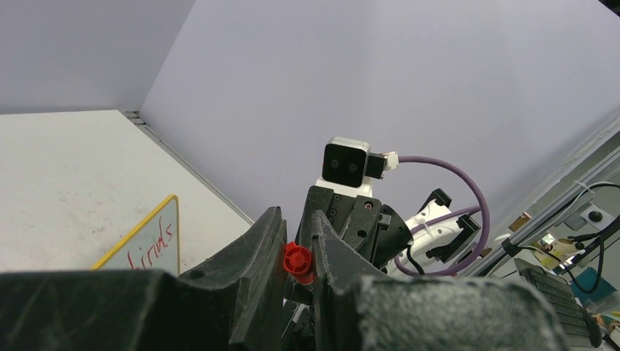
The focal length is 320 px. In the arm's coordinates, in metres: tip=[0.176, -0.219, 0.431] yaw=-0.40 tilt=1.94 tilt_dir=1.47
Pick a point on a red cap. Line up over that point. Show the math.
Red cap: pixel (297, 255)
Spot straight below the gripper: below the picture
Offset right in the picture ≈ 0.003 m
Offset up in the picture ≈ -0.026 m (as if seen from straight overhead; perspective puts the point's pixel above the landing spot)
Picture right, in the arm's axes = (cos(yaw), sin(yaw)) = (cos(-0.40), sin(-0.40)) = (0.921, -0.389)
Picture up, in the arm's axes = (-sin(yaw), cos(yaw)) = (0.389, 0.921)
Move = offset right · picture right + offset up · picture up = 0.003 · (0.921, -0.389) + (-0.026) · (0.389, 0.921) = (-0.007, -0.025) m
Goal = tip + move = (0.176, -0.219) + (-0.007, -0.025) = (0.169, -0.244) m
Length of the move = √((-0.007)² + (-0.025)²) = 0.026 m
Lined up to begin with (within 0.02 m)? 0.026 ≥ 0.02, so no
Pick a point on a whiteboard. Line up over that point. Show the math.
Whiteboard: pixel (147, 250)
Spot straight below the gripper: below the picture
Offset right in the picture ≈ -0.059 m
Offset up in the picture ≈ 0.193 m
Picture right, in the arm's axes = (cos(yaw), sin(yaw)) = (cos(-0.40), sin(-0.40)) = (0.921, -0.389)
Picture up, in the arm's axes = (-sin(yaw), cos(yaw)) = (0.389, 0.921)
Move = offset right · picture right + offset up · picture up = -0.059 · (0.921, -0.389) + 0.193 · (0.389, 0.921) = (0.021, 0.201) m
Goal = tip + move = (0.176, -0.219) + (0.021, 0.201) = (0.197, -0.018) m
Length of the move = √(0.021² + 0.201²) = 0.202 m
Lined up to begin with (within 0.02 m)? 0.202 ≥ 0.02, so no
